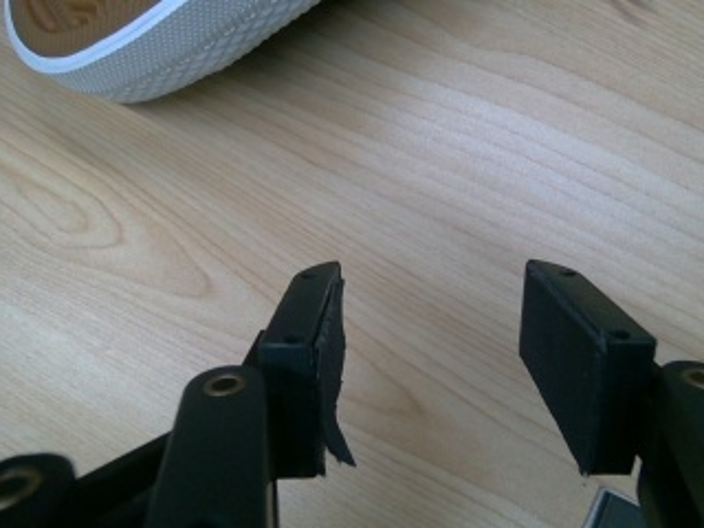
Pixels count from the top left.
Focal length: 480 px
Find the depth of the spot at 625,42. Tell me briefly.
Measured from the camera, the spot at 625,42 is 16.5 cm away.

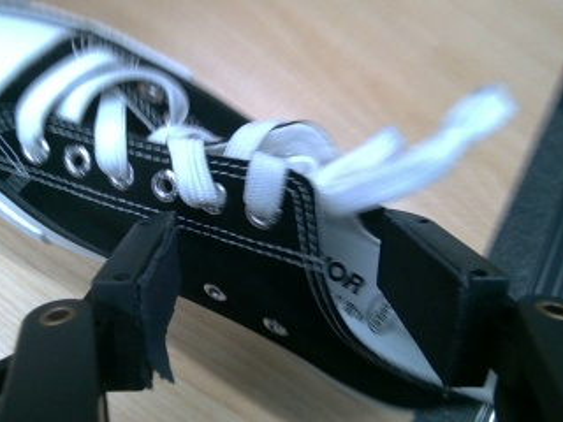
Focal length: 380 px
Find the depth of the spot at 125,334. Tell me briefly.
Measured from the camera, the spot at 125,334 is 6.7 cm away.

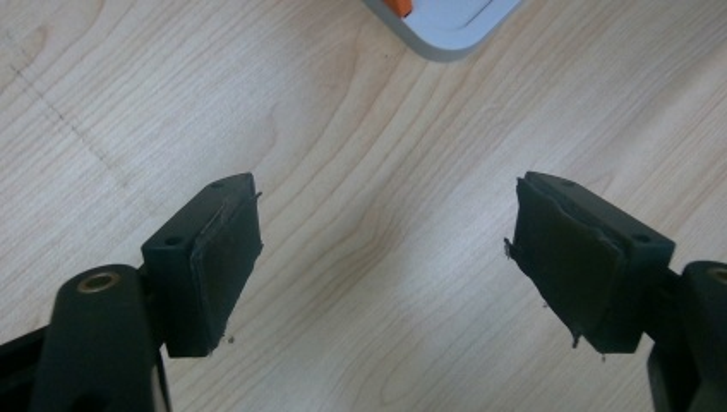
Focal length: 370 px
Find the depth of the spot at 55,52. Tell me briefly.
Measured from the camera, the spot at 55,52 is 16.6 cm away.

